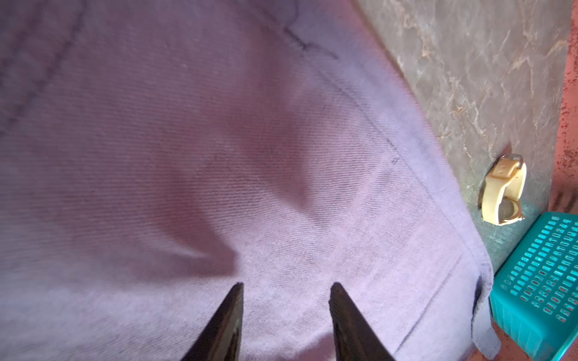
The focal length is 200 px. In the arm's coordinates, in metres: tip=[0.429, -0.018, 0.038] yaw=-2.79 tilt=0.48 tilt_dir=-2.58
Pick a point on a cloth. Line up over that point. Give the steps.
Cloth: at (219, 148)
Spot straight below the gripper: (264, 259)
Offset right in the picture ≈ -0.018 m
Offset up in the picture ≈ 0.061 m
Picture right, in the arm's axes = (cos(yaw), sin(yaw)) = (cos(-2.79), sin(-2.79)) = (-0.939, -0.344)
Picture up, in the arm's axes = (-sin(yaw), cos(yaw)) = (0.344, -0.939)
Move = offset right × picture right + offset up × picture up = -0.018 × (-0.939, -0.344) + 0.061 × (0.344, -0.939) = (0.038, -0.051) m
Goal = tip + move = (0.429, -0.018) + (0.038, -0.051) = (0.467, -0.069) m
Length of the move = √(0.038² + (-0.051)²) = 0.064 m
Lined up before moving (within 0.02 m)? 0.064 ≥ 0.02, so no
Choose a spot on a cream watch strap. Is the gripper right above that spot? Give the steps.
Cream watch strap: at (506, 176)
Spot straight below the gripper: (264, 259)
Offset right in the picture ≈ 0.261 m
Offset up in the picture ≈ 0.009 m
Picture right, in the arm's axes = (cos(yaw), sin(yaw)) = (cos(-2.79), sin(-2.79)) = (-0.939, -0.344)
Picture up, in the arm's axes = (-sin(yaw), cos(yaw)) = (0.344, -0.939)
Move = offset right × picture right + offset up × picture up = 0.261 × (-0.939, -0.344) + 0.009 × (0.344, -0.939) = (-0.242, -0.098) m
Goal = tip + move = (0.429, -0.018) + (-0.242, -0.098) = (0.187, -0.116) m
Length of the move = √((-0.242)² + (-0.098)²) = 0.261 m
Lined up (within 0.02 m)? 0.261 ≥ 0.02, so no
